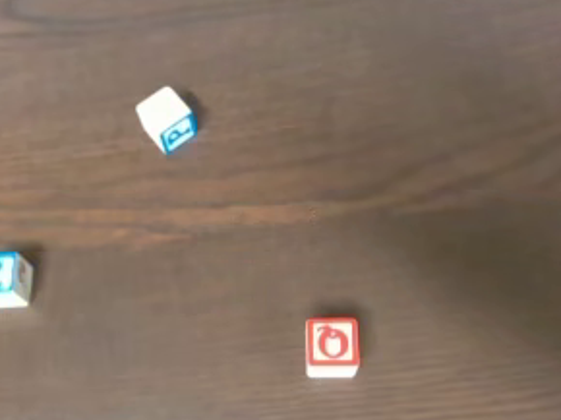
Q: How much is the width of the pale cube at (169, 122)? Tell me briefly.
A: Roughly 1.4 in.
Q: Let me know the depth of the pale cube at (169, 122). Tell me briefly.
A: Maybe 17.7 in.
